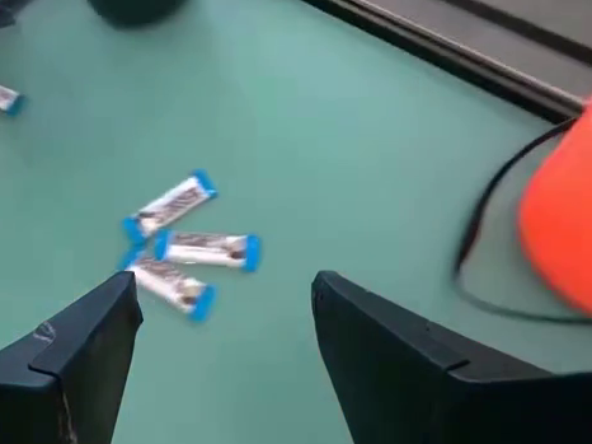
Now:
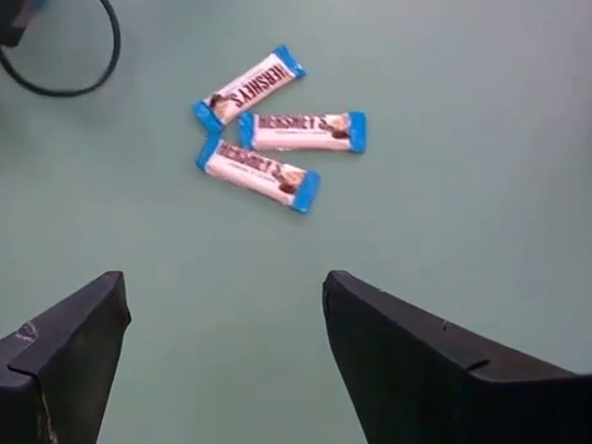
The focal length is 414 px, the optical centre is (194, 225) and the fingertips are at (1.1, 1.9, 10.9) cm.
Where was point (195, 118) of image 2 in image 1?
[122, 231]
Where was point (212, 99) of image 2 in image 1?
[138, 215]
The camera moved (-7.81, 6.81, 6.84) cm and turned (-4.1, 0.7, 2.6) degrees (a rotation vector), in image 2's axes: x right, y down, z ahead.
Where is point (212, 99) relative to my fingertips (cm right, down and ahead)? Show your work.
Match in image 1: (138, 215)
Lens distortion: small
Corrected for the turn = (138, 215) rotated by (4.1, -0.7, -2.6) degrees = (132, 188)
Parallax in y = 188 - 99 = 89 px
Pixels from centre = 188 - 225 = -37 px
Depth = (focal length · move down - pixels from centre · move ahead) / parallax = (414 · 6.81 - (-37) · 6.84) / 89 = (2819.34 - (-253.08)) / 89 = 3072.42 / 89 = 34.5 cm
Right of the camera = (x - centre x) · depth / focal length = (212 - 194) · 34.5 / 414 = 1.5 cm
Down from the camera = (y - centre y) · depth / focal length = (99 - 225) · 34.5 / 414 = -10.5 cm
From the fingertips = (right, down, depth) - fingertips = (1.5, -10.5, 34.5) - (1.1, 1.9, 10.9) = (0.4, -12.4, 23.6) cm
Between the fingers? no
